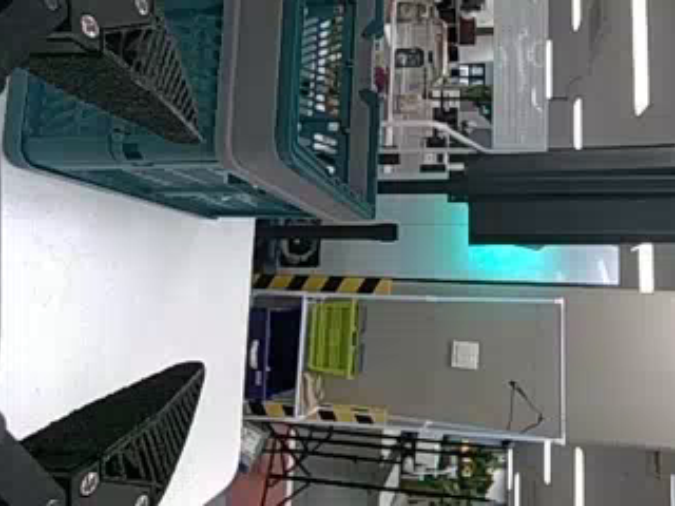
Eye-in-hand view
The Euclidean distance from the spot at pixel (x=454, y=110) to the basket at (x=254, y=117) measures 7.54 m.
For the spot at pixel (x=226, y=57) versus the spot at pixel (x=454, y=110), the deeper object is the spot at pixel (x=454, y=110).
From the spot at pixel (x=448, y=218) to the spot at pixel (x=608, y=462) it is 2.09 m.
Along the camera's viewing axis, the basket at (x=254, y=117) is 0.33 m out.
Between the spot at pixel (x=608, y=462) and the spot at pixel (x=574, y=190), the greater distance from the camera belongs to the spot at pixel (x=608, y=462).
